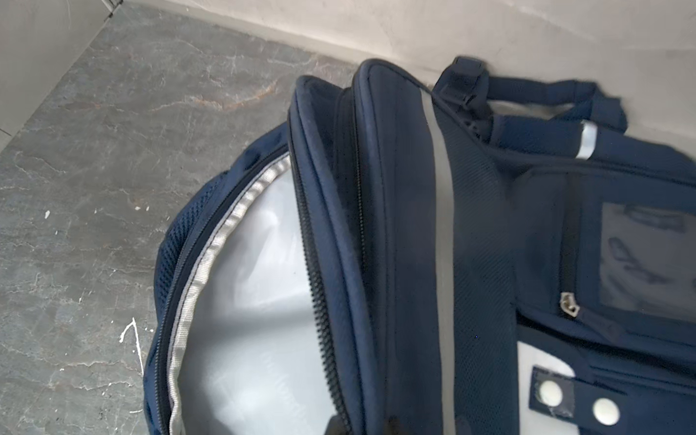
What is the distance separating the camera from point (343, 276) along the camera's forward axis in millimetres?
94

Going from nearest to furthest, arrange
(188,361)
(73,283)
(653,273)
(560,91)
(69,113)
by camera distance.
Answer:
(188,361)
(653,273)
(560,91)
(73,283)
(69,113)

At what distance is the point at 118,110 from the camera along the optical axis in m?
0.485

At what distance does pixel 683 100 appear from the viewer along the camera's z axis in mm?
289

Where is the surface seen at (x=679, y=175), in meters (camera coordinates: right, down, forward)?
(0.282, -0.033, 0.265)

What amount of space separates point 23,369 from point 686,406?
0.592 m

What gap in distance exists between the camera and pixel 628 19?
0.267 m

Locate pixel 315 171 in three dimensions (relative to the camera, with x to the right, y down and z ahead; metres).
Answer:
(-0.010, -0.013, 0.106)

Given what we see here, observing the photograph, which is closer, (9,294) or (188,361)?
(188,361)

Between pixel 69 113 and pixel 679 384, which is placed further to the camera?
pixel 69 113

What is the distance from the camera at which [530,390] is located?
0.205 meters

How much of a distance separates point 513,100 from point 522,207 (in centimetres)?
14.3

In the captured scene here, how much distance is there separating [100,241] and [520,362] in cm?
45.6

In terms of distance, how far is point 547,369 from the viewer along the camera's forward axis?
0.207 m

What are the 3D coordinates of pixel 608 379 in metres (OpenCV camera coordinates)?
(0.174, 0.101, 0.201)

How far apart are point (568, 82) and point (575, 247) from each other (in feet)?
0.583

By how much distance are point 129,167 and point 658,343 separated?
56.2cm

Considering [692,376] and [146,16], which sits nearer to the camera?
[692,376]

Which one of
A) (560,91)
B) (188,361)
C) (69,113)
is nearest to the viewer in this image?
(188,361)

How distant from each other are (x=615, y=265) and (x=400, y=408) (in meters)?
0.238

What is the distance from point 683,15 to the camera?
0.804ft

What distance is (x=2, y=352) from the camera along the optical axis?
0.374m

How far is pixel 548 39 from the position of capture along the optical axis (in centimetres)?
31.5
